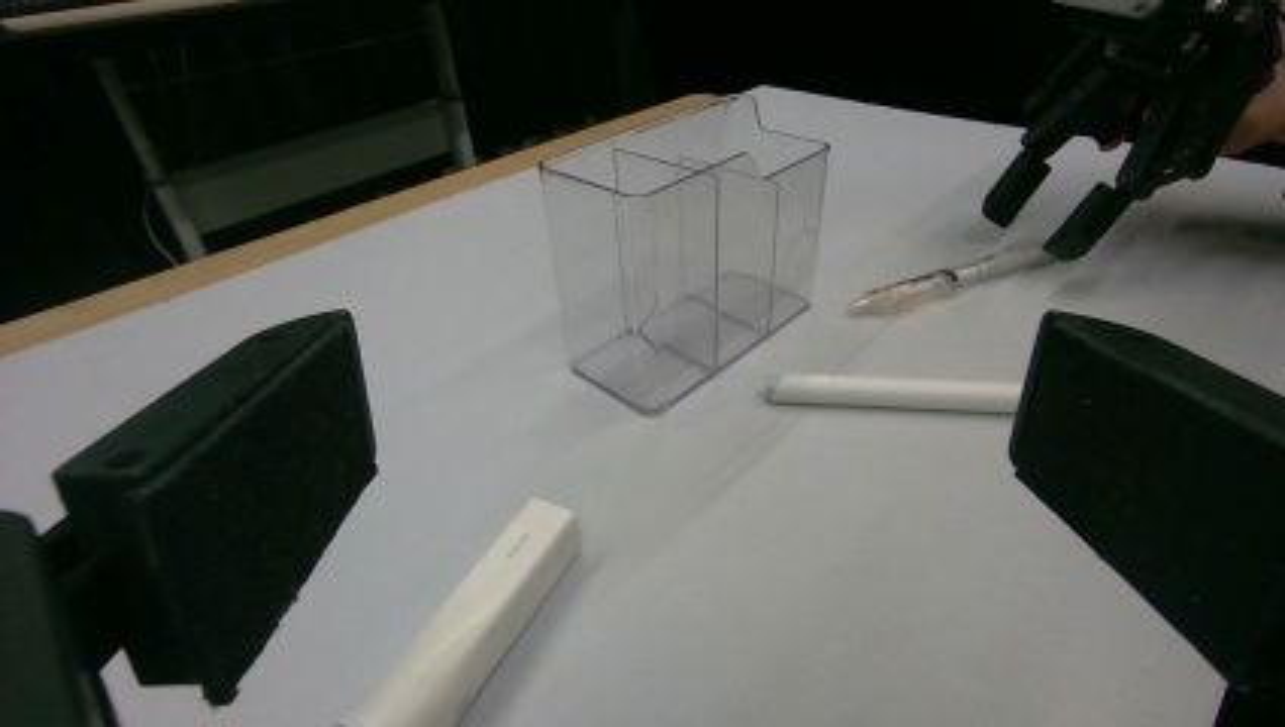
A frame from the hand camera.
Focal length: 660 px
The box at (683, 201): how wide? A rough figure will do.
Around 5 inches across.
